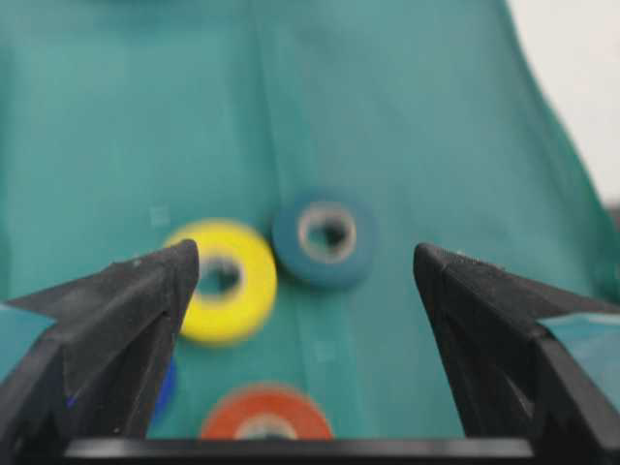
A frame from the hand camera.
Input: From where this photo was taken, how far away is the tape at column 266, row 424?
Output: 34.7 cm
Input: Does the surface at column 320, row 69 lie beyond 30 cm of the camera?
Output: yes
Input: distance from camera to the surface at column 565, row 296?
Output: 10.2 cm
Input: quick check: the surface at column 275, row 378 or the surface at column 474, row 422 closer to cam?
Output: the surface at column 474, row 422
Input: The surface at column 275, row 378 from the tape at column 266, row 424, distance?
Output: 3.7 cm
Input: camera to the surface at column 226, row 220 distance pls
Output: 43.1 cm
